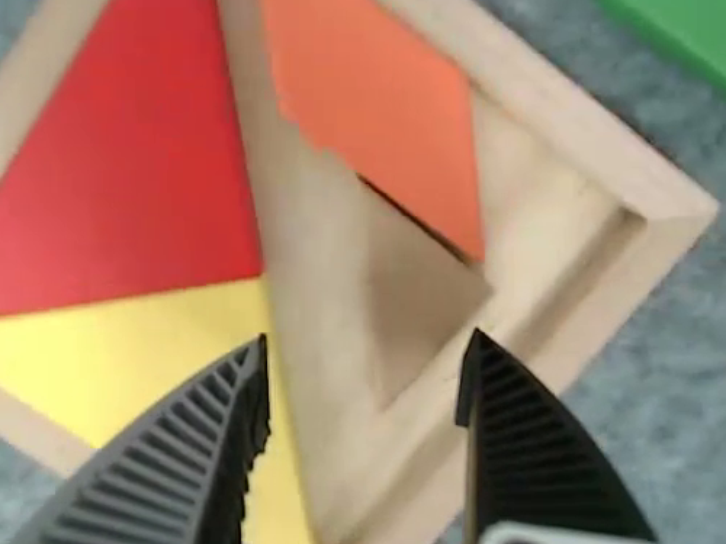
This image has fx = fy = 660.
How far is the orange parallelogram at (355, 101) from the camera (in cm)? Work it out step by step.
Actual size ≈ 2.6 cm
Edges: (319, 146), (412, 31)
Size in pixels = √((412 − 319)² + (146 − 31)²) = 148 px
Depth = focal length × actual size ÷ size in pixels = 660 × 2.6 ÷ 148 = 11.6 cm
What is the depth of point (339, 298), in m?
0.13
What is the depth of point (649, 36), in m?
0.12
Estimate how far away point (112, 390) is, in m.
0.13
